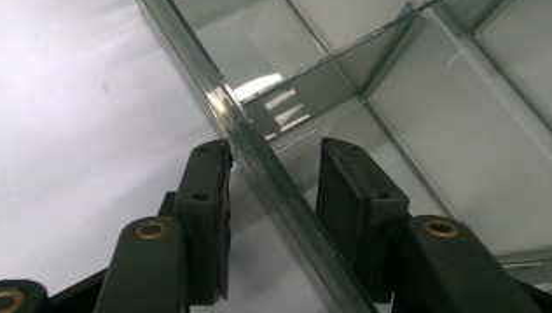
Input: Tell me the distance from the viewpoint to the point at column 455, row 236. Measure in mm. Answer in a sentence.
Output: The range from the camera to the point at column 455, row 236 is 64 mm.
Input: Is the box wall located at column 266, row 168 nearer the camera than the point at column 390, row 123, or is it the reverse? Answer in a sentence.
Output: Of the box wall located at column 266, row 168 and the point at column 390, row 123, the lower depth value goes to the box wall located at column 266, row 168.
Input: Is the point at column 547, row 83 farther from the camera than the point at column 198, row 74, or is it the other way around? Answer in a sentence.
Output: In this photo, of the point at column 547, row 83 and the point at column 198, row 74, the more distant one is the point at column 547, row 83.
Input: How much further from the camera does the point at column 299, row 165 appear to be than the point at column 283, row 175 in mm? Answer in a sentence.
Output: The difference in camera distance, the point at column 299, row 165 minus the point at column 283, row 175, is 47 mm.
